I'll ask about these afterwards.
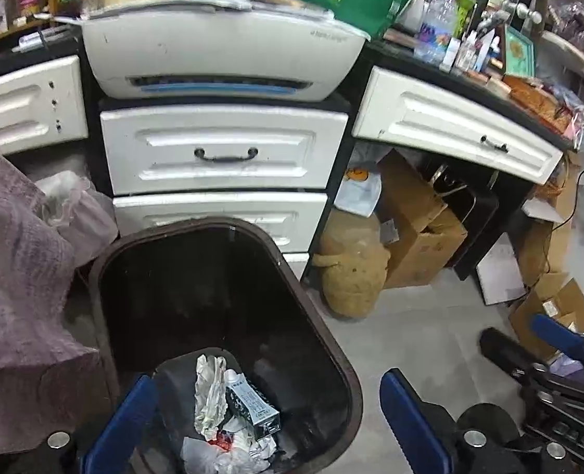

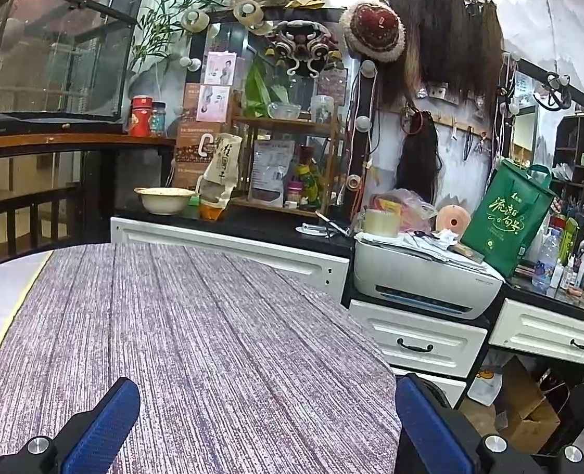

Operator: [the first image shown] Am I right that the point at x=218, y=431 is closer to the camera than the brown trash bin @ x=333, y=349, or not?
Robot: No
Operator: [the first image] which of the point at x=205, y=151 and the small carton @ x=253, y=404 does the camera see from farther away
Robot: The point at x=205, y=151
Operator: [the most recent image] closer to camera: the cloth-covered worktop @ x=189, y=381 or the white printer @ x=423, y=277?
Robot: The cloth-covered worktop
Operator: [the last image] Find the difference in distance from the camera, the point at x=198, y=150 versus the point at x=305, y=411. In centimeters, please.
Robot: 86.0 centimeters
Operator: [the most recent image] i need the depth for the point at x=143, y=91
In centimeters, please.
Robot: 130.9 centimeters
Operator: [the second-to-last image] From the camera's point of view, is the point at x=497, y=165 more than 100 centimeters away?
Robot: No
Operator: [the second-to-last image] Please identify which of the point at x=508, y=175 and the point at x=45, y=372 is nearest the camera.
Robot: The point at x=45, y=372
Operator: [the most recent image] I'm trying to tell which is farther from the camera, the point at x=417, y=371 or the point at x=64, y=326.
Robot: The point at x=417, y=371
